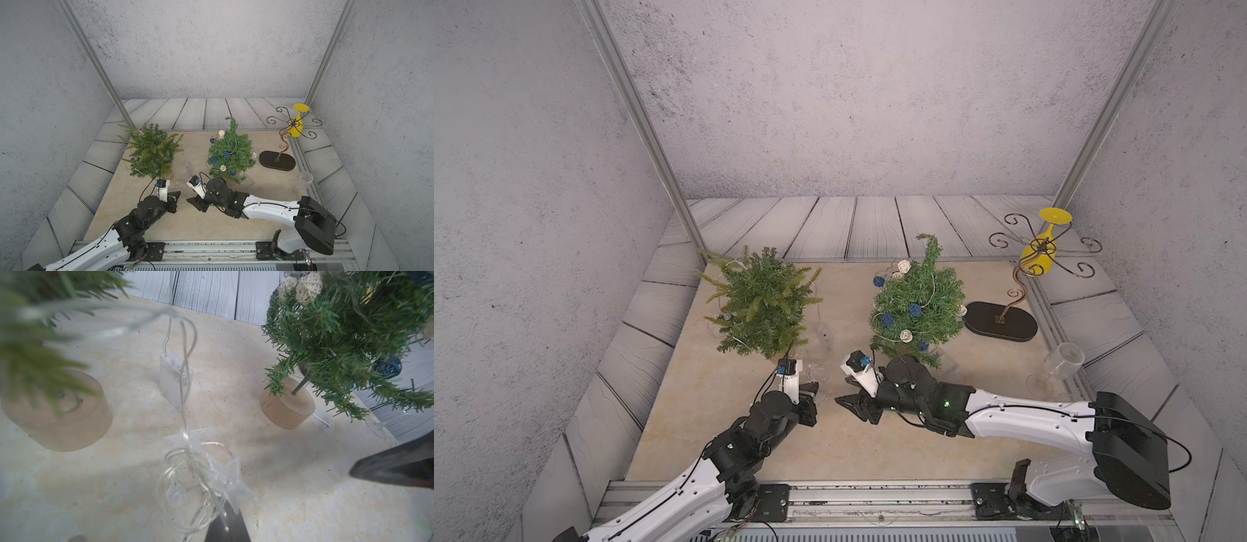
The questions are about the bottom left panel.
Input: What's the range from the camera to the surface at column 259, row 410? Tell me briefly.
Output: That's 32.6 cm.
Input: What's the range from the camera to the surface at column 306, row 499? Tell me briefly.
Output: That's 24.9 cm.
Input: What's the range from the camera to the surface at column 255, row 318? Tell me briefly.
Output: That's 61.6 cm.
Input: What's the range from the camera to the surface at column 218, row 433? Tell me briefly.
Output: That's 25.9 cm.
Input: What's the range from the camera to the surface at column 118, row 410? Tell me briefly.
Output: That's 22.0 cm.
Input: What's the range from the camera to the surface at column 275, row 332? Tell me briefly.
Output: That's 24.8 cm.
